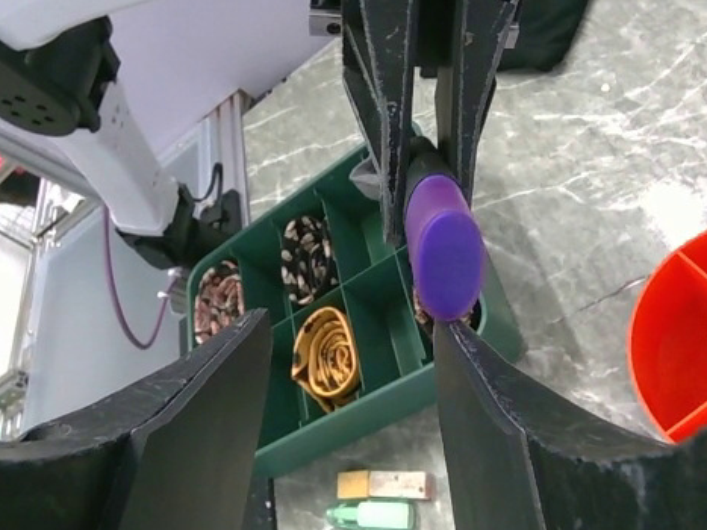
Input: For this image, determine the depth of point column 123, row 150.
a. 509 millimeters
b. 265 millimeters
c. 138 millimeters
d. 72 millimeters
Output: a.
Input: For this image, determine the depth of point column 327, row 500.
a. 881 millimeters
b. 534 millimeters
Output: b.
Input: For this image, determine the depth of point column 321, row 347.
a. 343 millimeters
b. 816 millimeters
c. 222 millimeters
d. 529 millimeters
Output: d.
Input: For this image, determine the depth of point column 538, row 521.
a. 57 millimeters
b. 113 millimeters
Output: a.
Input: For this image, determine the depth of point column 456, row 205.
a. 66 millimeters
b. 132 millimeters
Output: b.
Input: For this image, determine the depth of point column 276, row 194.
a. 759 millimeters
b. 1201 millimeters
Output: a.
